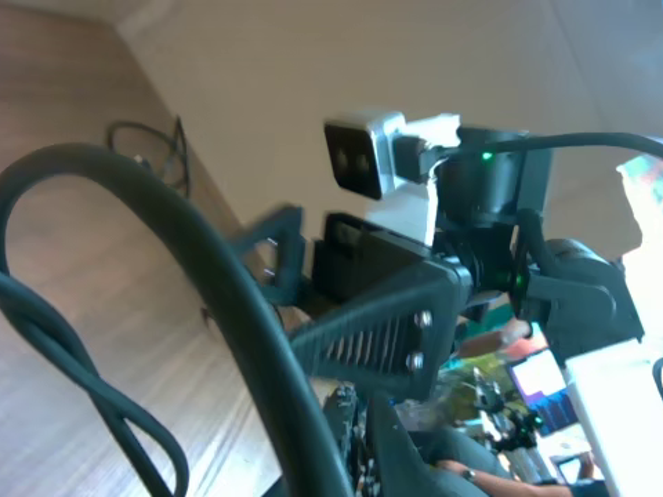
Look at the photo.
<question>Let me check the distance from pixel (605, 184) to pixel (265, 25). Use centimeters. Format: JSON</question>
<answer>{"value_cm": 62.9}</answer>
<question>Compare pixel (656, 178) with pixel (221, 220): which one is closer to the camera? Format: JSON</question>
<answer>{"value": "pixel (221, 220)"}</answer>
<question>Depth reading at pixel (178, 131)? Use centimeters. Format: JSON</question>
<answer>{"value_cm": 84.5}</answer>
<question>Give me the depth of pixel (265, 25). Use centimeters. Format: JSON</question>
<answer>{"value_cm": 75.5}</answer>
<question>I need to know which of pixel (391, 126) and pixel (171, 131) is farther from the camera. Format: JSON</question>
<answer>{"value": "pixel (171, 131)"}</answer>
<question>In this picture, how far from the camera is pixel (605, 184)? Use centimeters. Format: JSON</question>
<answer>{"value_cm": 71.8}</answer>
<question>I'm wondering how far pixel (221, 220) is from pixel (656, 178). Use centimeters. Format: JSON</question>
<answer>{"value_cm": 213.7}</answer>
